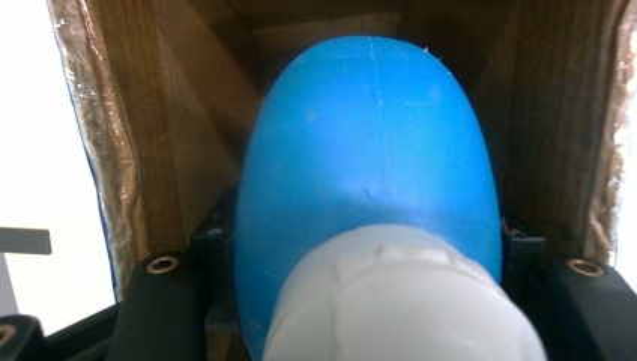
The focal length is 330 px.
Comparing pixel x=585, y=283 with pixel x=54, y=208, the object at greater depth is pixel x=54, y=208.
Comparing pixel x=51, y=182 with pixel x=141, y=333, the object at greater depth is pixel x=51, y=182.
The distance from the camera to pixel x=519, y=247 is 7.6 centimetres.
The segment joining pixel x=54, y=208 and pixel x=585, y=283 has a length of 32.2 centimetres.
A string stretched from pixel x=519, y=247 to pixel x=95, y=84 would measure 9.7 centimetres.
